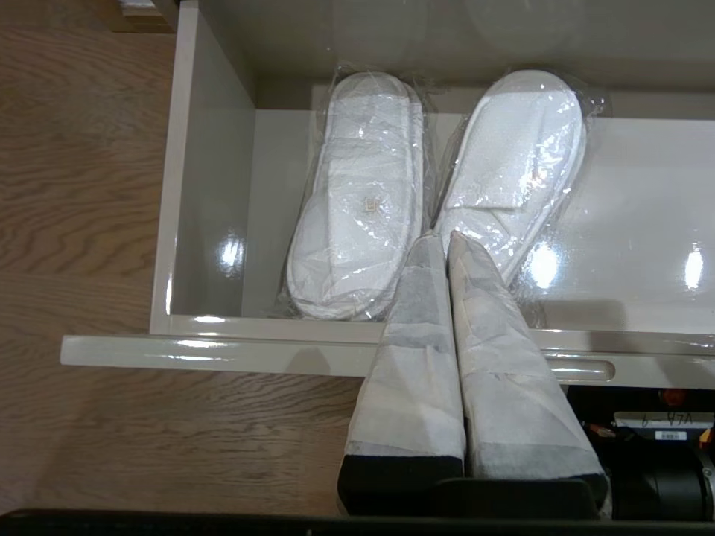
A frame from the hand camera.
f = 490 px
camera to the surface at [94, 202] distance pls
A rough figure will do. 1.00 m
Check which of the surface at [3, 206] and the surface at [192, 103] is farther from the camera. the surface at [3, 206]
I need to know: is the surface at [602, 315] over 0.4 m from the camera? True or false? true
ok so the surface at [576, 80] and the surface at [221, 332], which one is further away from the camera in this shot the surface at [576, 80]
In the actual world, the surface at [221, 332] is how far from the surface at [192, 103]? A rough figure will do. 0.19 m
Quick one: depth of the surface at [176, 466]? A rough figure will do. 0.90 m
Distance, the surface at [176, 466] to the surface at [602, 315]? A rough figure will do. 0.77 m
